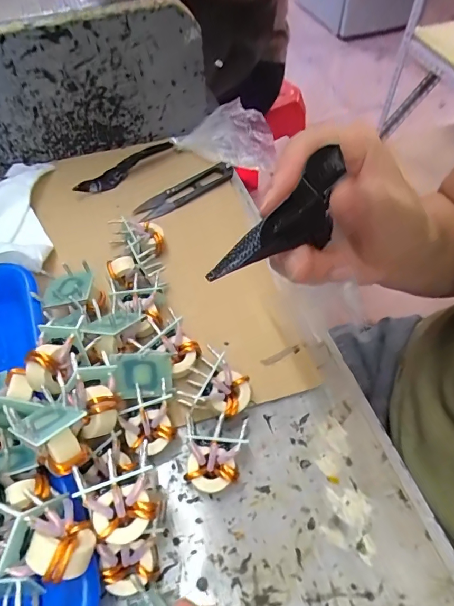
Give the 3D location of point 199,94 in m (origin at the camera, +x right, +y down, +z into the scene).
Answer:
(-0.028, -0.211, 0.415)

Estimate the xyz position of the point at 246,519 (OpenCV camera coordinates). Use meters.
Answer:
(0.011, 0.124, 0.233)

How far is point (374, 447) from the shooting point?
25.5 centimetres

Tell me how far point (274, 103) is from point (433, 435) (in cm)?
78.8

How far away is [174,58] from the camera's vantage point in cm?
37.2

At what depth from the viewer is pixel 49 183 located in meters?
0.393

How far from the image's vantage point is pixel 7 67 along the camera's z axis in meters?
0.338

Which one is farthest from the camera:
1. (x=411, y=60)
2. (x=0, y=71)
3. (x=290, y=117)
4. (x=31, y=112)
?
(x=411, y=60)

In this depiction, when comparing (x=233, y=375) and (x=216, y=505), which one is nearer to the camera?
(x=216, y=505)

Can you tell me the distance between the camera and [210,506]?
0.238 m

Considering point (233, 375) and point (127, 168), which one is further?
point (127, 168)

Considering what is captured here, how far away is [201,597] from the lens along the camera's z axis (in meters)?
0.212

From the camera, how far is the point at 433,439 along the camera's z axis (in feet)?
1.044

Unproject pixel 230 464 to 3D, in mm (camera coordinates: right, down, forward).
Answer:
(2, 92, 233)

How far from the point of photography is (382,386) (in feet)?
1.294

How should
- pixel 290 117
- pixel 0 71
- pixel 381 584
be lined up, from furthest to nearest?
1. pixel 290 117
2. pixel 0 71
3. pixel 381 584

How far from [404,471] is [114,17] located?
40.5 centimetres

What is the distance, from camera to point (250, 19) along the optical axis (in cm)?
66.1

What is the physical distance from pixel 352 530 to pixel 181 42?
40.0 cm

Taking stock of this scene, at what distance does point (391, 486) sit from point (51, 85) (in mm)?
407

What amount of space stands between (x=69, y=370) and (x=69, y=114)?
270 mm

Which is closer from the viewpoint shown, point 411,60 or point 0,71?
point 0,71

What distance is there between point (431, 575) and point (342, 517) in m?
0.050
